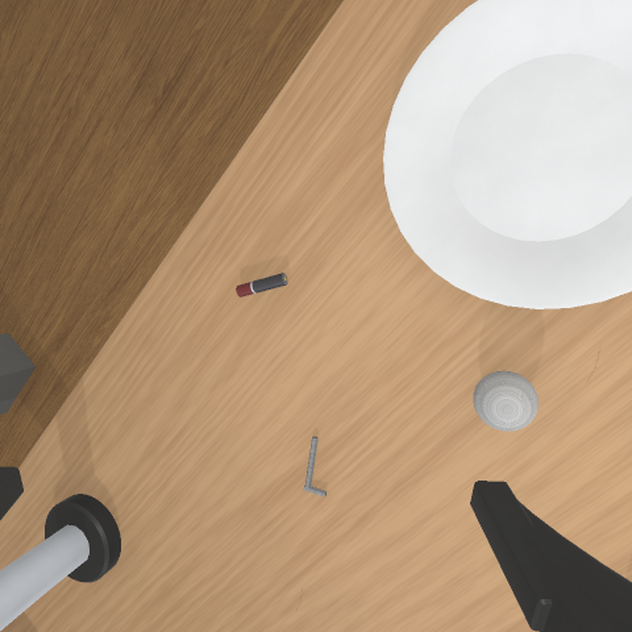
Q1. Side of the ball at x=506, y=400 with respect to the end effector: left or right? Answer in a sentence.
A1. Compared with the jaws, the ball at x=506, y=400 is off to the right.

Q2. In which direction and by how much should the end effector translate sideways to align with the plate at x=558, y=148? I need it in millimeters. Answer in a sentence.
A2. Taken left-right from the claw, the plate at x=558, y=148 is located 177 mm to the right.

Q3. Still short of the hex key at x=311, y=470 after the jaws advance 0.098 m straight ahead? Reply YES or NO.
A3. YES

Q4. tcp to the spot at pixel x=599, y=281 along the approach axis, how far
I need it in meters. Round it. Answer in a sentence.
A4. The forward offset of the spot at pixel x=599, y=281 from the gripper's fingertips along the gripper's axis is 0.19 m.

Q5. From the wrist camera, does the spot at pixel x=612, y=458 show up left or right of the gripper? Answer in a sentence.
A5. With the gripper as reference, the spot at pixel x=612, y=458 sits to the right.

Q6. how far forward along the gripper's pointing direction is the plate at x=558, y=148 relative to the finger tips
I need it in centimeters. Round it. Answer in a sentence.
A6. Moving straight along its axis, the tool tip reaches the level of the plate at x=558, y=148 after 23 cm.

